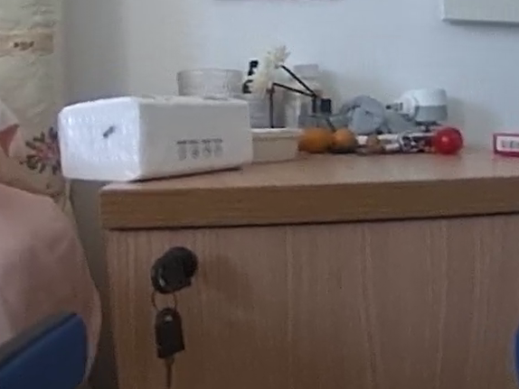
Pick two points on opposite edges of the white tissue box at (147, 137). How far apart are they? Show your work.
Physical size ≈ 15.9 cm
Edge pixels: (59, 146), (251, 127)
Size in the image = sqrt((251 - 59)^2 + (146 - 127)^2) = 193 px
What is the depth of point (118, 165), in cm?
46.5
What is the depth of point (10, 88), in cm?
70.1
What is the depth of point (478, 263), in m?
0.462
